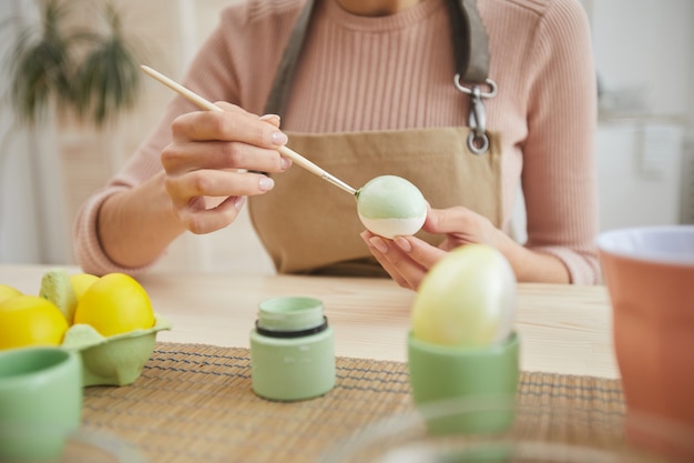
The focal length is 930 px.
The width of the green egg cup at (465, 384) is 4.8 cm.
For the pale green egg at (466, 299), the width is 4.7 cm.
Edge to edge, the green paint jar at (292, 350) spans 4.5 cm.
